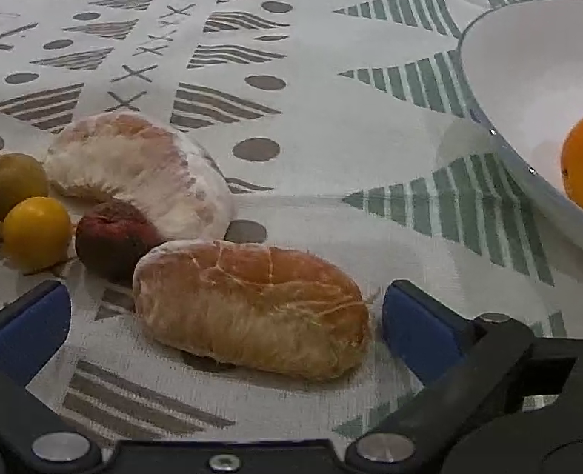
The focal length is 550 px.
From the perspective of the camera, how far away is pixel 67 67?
0.266 m

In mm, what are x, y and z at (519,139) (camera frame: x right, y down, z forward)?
(92, -36, 207)

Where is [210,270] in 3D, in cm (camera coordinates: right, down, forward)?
(-2.2, 1.0, 15.5)

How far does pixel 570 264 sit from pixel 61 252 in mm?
173

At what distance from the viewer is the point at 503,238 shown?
18.4 cm

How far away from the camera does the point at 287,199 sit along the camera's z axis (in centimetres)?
20.0

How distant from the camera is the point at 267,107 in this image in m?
0.238

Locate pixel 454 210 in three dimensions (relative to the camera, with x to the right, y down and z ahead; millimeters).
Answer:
(58, -8, 192)

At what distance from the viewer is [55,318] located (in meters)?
0.119

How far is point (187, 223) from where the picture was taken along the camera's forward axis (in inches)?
7.00

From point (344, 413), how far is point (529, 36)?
19.7 centimetres

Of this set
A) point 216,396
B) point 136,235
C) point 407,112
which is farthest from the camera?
point 407,112

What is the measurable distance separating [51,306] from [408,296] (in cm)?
8.2

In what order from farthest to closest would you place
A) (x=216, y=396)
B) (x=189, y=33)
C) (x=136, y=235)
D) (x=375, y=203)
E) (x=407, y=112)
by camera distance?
(x=189, y=33) → (x=407, y=112) → (x=375, y=203) → (x=136, y=235) → (x=216, y=396)

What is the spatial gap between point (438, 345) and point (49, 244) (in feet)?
0.409

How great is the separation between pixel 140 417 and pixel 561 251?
0.146m

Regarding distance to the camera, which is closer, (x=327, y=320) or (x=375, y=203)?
(x=327, y=320)

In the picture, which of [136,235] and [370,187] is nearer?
[136,235]

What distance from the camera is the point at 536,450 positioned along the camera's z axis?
0.059 metres

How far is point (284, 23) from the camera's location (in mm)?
299

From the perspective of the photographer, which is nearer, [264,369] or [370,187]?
[264,369]

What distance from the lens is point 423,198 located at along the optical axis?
197mm

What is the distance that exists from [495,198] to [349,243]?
0.060 metres
